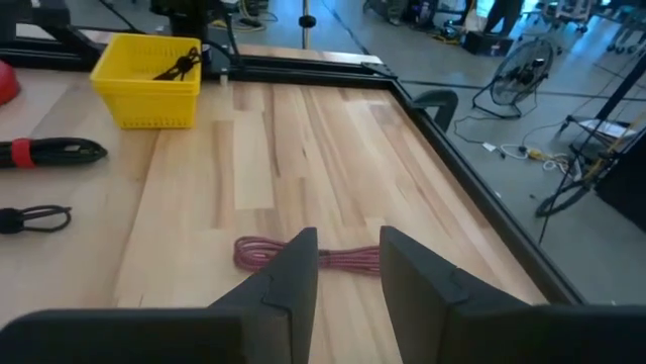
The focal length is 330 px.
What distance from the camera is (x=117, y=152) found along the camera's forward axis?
1.247ft

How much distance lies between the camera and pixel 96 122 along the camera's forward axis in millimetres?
415

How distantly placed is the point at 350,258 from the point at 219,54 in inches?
17.17

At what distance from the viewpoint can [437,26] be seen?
4.304 m

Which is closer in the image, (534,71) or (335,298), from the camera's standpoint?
(335,298)

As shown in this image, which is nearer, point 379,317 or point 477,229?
point 379,317

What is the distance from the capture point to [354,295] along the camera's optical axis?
0.288 meters

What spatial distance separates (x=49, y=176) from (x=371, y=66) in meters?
0.553

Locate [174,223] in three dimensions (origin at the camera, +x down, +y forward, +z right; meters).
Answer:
(0.039, 0.316, -0.142)

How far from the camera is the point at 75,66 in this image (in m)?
0.498

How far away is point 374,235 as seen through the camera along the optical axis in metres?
0.347

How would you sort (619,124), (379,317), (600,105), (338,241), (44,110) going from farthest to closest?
1. (600,105)
2. (619,124)
3. (44,110)
4. (338,241)
5. (379,317)

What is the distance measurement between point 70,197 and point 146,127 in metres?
0.132

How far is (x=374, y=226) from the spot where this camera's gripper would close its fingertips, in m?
0.254

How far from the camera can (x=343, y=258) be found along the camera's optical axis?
30.9cm

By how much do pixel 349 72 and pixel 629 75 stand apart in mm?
3047

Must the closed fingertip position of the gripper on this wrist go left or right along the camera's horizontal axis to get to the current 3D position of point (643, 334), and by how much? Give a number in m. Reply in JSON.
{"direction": "right", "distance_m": 0.025}

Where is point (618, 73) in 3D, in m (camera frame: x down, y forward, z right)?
(-1.331, 3.915, 3.592)

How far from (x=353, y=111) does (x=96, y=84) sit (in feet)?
1.177

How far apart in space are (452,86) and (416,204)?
3.016 meters

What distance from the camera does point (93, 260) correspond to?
0.273 m

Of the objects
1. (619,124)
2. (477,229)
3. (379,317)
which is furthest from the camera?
(619,124)

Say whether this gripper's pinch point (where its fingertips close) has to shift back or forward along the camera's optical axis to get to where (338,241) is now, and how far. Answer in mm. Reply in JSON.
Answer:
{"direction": "forward", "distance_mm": 223}

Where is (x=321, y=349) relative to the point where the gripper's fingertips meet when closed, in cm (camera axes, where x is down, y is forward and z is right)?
(10.8, 14.0, -1.0)

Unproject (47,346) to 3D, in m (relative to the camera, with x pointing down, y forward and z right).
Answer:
(0.017, 0.035, -0.029)

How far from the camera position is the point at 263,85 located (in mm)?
572

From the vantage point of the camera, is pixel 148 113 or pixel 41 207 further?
pixel 148 113
